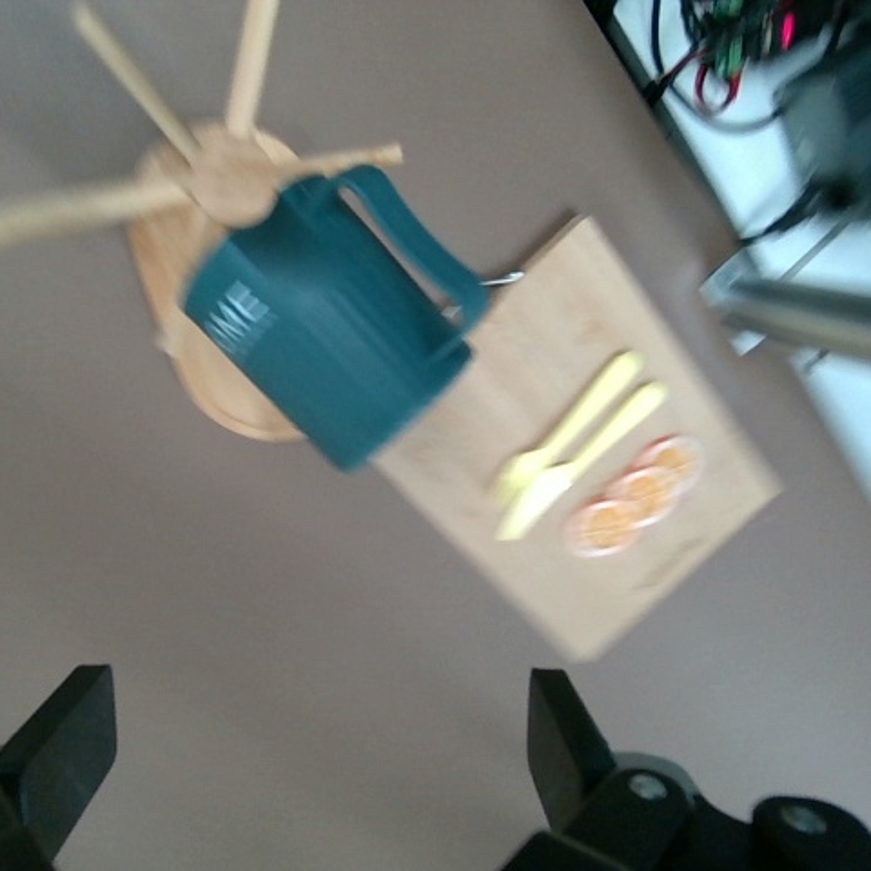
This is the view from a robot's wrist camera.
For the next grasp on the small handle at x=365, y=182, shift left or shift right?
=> That's right.
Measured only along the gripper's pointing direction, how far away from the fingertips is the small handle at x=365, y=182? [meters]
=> Approximately 0.096 meters.
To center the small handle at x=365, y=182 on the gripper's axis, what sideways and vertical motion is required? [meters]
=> Move 0.010 meters right and 0.146 meters up.
